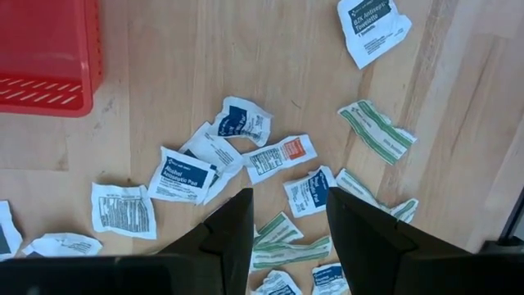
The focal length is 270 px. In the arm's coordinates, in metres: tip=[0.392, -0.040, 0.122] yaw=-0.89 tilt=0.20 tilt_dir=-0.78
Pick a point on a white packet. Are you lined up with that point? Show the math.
White packet: at (277, 156)
Spot straight below the gripper: (248, 128)
Offset right in the image ≈ 0.026 m
Offset up in the image ≈ -0.027 m
Image right, in the arm's axes = (cos(yaw), sin(yaw)) = (cos(-0.89), sin(-0.89)) = (0.629, -0.777)
Image up, in the arm's axes = (-sin(yaw), cos(yaw)) = (0.777, 0.629)
Move = offset right × image right + offset up × image up = 0.026 × (0.629, -0.777) + (-0.027) × (0.777, 0.629) = (-0.005, -0.037) m
Goal = tip + move = (0.392, -0.040) + (-0.005, -0.037) = (0.387, -0.077) m
Length of the move = √((-0.005)² + (-0.037)²) = 0.037 m
Lined up (within 0.02 m)? 0.037 ≥ 0.02, so no
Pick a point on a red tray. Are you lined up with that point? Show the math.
Red tray: at (50, 29)
Spot straight below the gripper: (248, 128)
Offset right in the image ≈ -0.132 m
Offset up in the image ≈ 0.074 m
Image right, in the arm's axes = (cos(yaw), sin(yaw)) = (cos(-0.89), sin(-0.89)) = (0.629, -0.777)
Image up, in the arm's axes = (-sin(yaw), cos(yaw)) = (0.777, 0.629)
Move = offset right × image right + offset up × image up = -0.132 × (0.629, -0.777) + 0.074 × (0.777, 0.629) = (-0.026, 0.149) m
Goal = tip + move = (0.392, -0.040) + (-0.026, 0.149) = (0.366, 0.109) m
Length of the move = √((-0.026)² + 0.149²) = 0.151 m
Lined up (within 0.02 m)? 0.151 ≥ 0.02, so no
